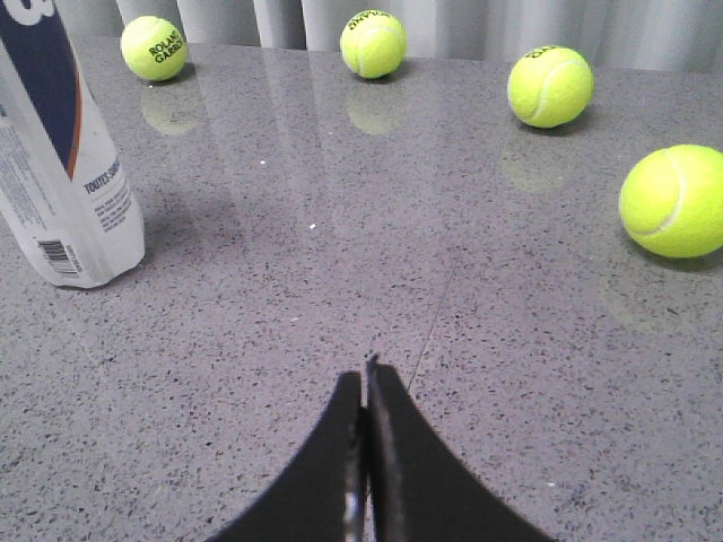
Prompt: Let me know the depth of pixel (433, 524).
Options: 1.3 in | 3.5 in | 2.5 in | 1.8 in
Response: 2.5 in

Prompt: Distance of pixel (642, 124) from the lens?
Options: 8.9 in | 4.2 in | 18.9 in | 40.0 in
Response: 18.9 in

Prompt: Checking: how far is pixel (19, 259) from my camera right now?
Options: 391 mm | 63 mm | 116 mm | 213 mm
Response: 391 mm

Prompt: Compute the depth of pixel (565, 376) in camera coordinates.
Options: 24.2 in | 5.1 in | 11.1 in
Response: 11.1 in

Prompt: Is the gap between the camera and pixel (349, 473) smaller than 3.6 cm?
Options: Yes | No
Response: No

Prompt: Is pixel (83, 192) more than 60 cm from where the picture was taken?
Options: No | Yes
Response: No

